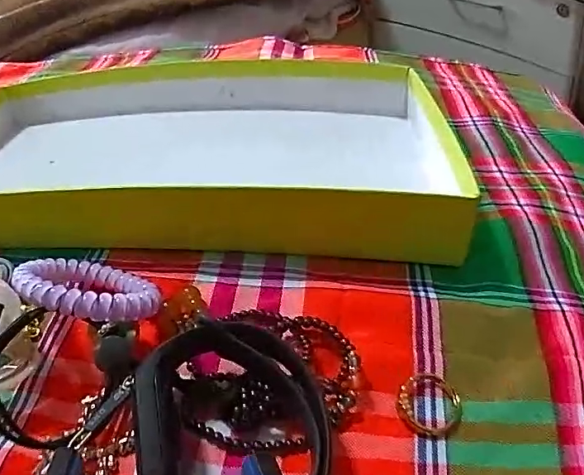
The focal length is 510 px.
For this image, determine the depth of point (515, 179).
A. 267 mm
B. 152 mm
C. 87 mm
A

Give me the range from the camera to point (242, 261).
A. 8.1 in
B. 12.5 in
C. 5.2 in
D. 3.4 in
A

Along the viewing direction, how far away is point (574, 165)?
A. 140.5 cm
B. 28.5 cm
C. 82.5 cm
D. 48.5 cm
B

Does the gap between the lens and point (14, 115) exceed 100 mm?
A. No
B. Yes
B

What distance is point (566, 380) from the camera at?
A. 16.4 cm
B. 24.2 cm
A

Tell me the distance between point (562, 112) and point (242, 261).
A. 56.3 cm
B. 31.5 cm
B

